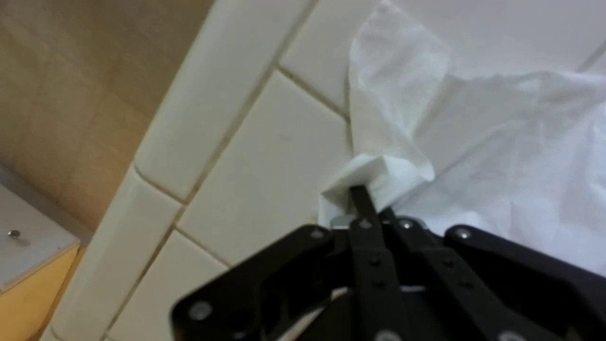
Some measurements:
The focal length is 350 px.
Distance, the spot at pixel 129,95 to the spot at pixel 312,94? Use cm. Reply in plain English.
Answer:
123.1 centimeters
i need the depth for the thin white crumpled cloth seen at 501,166
Use cm. Reply in plain English.
Answer:
It's roughly 15.8 centimeters from the lens.
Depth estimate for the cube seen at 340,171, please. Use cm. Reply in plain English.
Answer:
I can't spot any cube.
